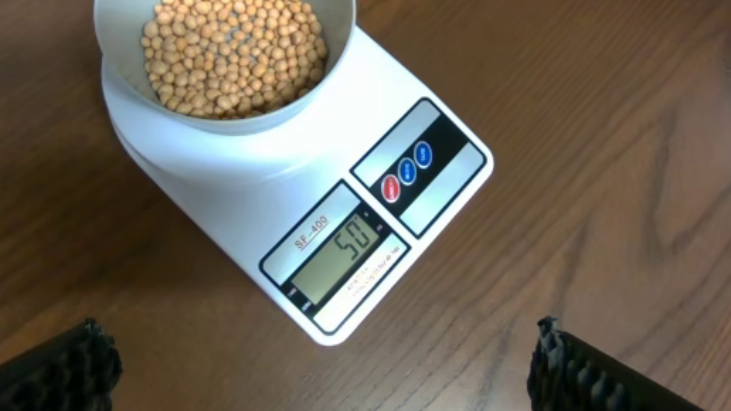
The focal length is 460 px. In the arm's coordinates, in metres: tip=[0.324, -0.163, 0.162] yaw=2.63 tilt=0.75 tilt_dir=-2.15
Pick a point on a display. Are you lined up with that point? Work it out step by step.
Display: pixel (350, 243)
Going straight down, the gripper lands at: (305, 341)
Gap right in the picture ≈ 0.023 m
Gap up in the picture ≈ 0.053 m
Picture right, in the arm's axes = (cos(yaw), sin(yaw)) = (cos(2.63), sin(2.63)) = (-0.872, 0.490)
Picture up, in the arm's axes = (-sin(yaw), cos(yaw)) = (-0.490, -0.872)
Move = gap right × picture right + gap up × picture up = 0.023 × (-0.872, 0.490) + 0.053 × (-0.490, -0.872) = (-0.046, -0.035) m
Goal = tip + move = (0.324, -0.163) + (-0.046, -0.035) = (0.278, -0.198) m
Distance to move = √((-0.046)² + (-0.035)²) = 0.058 m
Lined up (within 0.02 m)? 0.058 ≥ 0.02, so no
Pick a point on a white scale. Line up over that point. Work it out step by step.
White scale: pixel (326, 194)
Going straight down, the gripper lands at: (305, 341)
Gap right in the picture ≈ 0.010 m
Gap up in the picture ≈ 0.079 m
Picture right, in the arm's axes = (cos(yaw), sin(yaw)) = (cos(2.63), sin(2.63)) = (-0.872, 0.490)
Picture up, in the arm's axes = (-sin(yaw), cos(yaw)) = (-0.490, -0.872)
Move = gap right × picture right + gap up × picture up = 0.010 × (-0.872, 0.490) + 0.079 × (-0.490, -0.872) = (-0.047, -0.064) m
Goal = tip + move = (0.324, -0.163) + (-0.047, -0.064) = (0.277, -0.227) m
Distance to move = √((-0.047)² + (-0.064)²) = 0.079 m
Lined up to begin with (within 0.02 m)? 0.079 ≥ 0.02, so no
